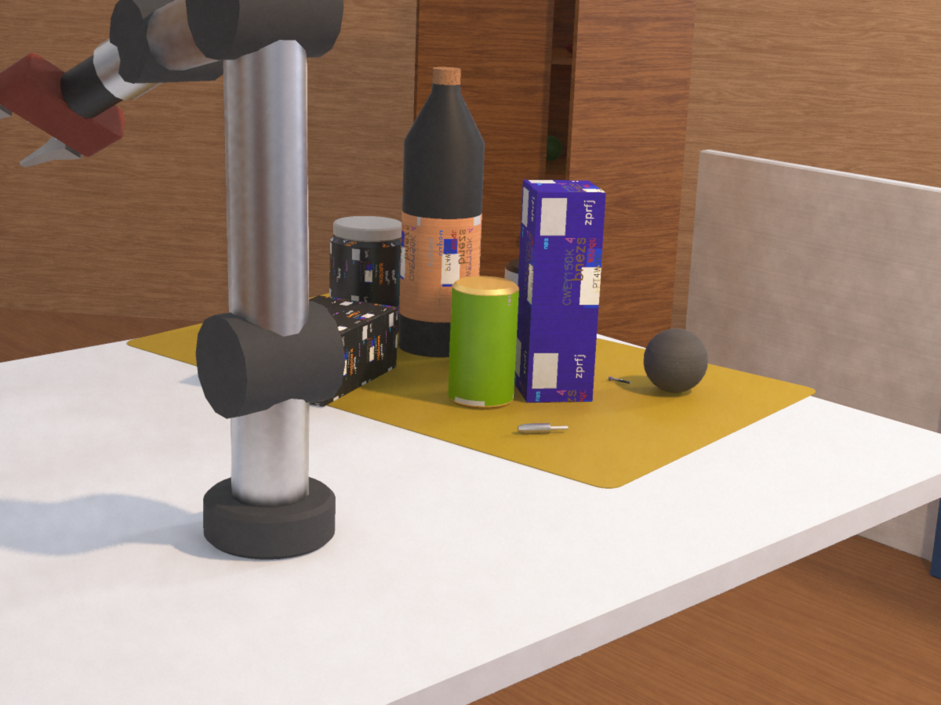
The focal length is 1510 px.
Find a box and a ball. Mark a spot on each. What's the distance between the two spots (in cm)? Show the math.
Box: at (558, 290), depth: about 149.5 cm
Ball: at (675, 360), depth: about 153.9 cm
Gap in the image plane: about 14.0 cm
Depth gap = 153.9 - 149.5 = 4.4 cm
Distance = sqrt(gap in the image plane^2 + depth gap^2) = sqrt(14.0^2 + 4.4^2) = 14.7 cm
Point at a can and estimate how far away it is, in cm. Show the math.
Pixel: (483, 342)
Opposite edges: (480, 409), (485, 277)
Span in the image = sqrt((485 - 480)^2 + (409 - 277)^2) = 132 px
Actual span: about 13.1 cm
Depth = focal length * actual span / span in the image = 1510 * 13.1 / 132 = 149.9 cm
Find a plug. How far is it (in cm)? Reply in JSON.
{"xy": [539, 428], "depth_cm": 142.7}
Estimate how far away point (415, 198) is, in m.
1.63
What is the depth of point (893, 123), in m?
4.30
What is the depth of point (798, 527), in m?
1.24
